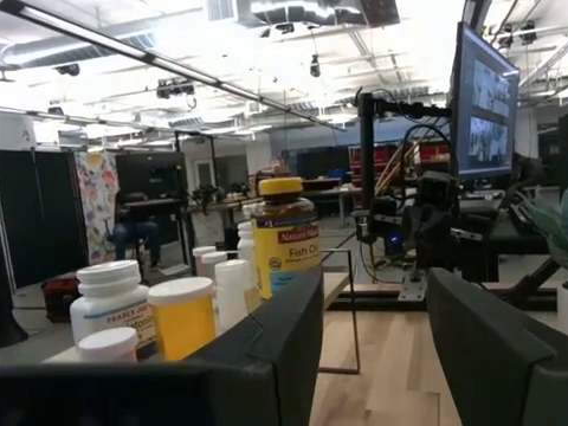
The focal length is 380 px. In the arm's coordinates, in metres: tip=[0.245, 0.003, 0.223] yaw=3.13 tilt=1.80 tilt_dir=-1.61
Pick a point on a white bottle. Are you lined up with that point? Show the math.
White bottle: pixel (110, 307)
Going straight down, the gripper lands: below the picture
Offset right in the picture ≈ -0.175 m
Offset up in the picture ≈ 0.147 m
Picture right, in the arm's axes = (cos(yaw), sin(yaw)) = (cos(3.13), sin(3.13)) = (-1.000, 0.012)
Picture up, in the arm's axes = (-sin(yaw), cos(yaw)) = (-0.012, -1.000)
Move = offset right × picture right + offset up × picture up = -0.175 × (-1.000, 0.012) + 0.147 × (-0.012, -1.000) = (0.173, -0.149) m
New position = tip + move = (0.245, 0.003) + (0.173, -0.149) = (0.418, -0.146) m
Length of the move = √(0.173² + (-0.149)²) = 0.228 m
Lined up (within 0.02 m)? 0.228 ≥ 0.02, so no
